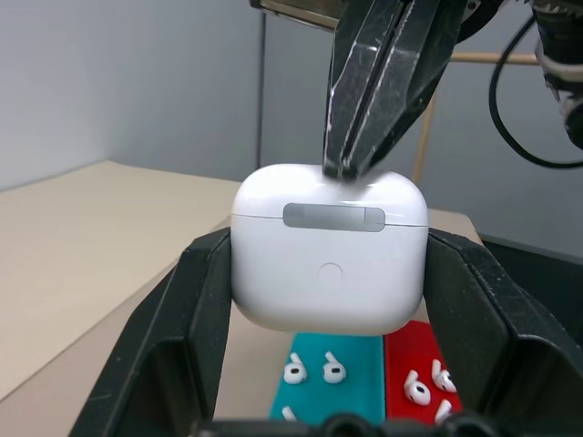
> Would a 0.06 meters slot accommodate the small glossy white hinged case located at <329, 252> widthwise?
yep
